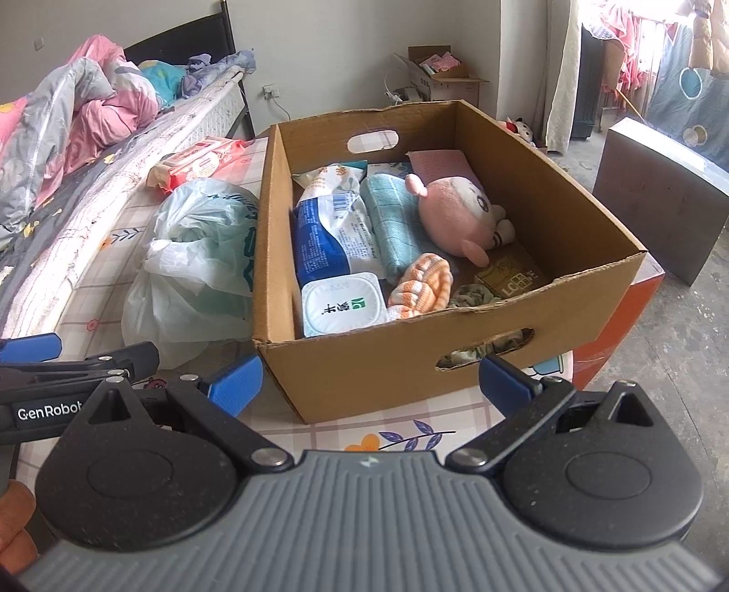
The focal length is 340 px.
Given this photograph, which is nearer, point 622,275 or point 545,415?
point 545,415

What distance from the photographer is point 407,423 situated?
270 mm

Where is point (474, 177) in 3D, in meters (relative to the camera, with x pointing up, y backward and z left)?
(0.146, -0.455, -0.148)

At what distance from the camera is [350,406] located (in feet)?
0.84

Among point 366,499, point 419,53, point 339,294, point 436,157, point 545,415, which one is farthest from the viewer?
point 419,53

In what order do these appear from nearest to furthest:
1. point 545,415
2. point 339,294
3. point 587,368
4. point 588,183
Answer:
point 545,415, point 339,294, point 587,368, point 588,183

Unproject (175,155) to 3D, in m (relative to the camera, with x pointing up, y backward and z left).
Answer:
(0.260, -0.593, 0.405)

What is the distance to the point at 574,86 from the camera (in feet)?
4.21

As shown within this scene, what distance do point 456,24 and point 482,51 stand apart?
0.35 meters

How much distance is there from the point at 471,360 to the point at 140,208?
25.32 inches

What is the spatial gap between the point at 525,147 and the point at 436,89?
1.53 metres

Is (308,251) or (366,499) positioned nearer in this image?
(366,499)

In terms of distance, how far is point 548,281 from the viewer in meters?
0.33

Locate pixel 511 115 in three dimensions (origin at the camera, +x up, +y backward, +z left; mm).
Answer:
(847, -1495, -724)

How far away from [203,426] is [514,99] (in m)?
1.85

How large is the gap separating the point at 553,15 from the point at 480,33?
42.1cm

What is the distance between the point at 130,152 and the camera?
0.76m

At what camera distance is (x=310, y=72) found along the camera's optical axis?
174.4 cm

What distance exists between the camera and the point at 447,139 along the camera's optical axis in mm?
507

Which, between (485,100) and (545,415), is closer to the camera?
(545,415)

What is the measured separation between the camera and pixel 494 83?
1.43 m

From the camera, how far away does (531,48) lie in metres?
1.24

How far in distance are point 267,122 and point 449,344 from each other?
2.12 meters
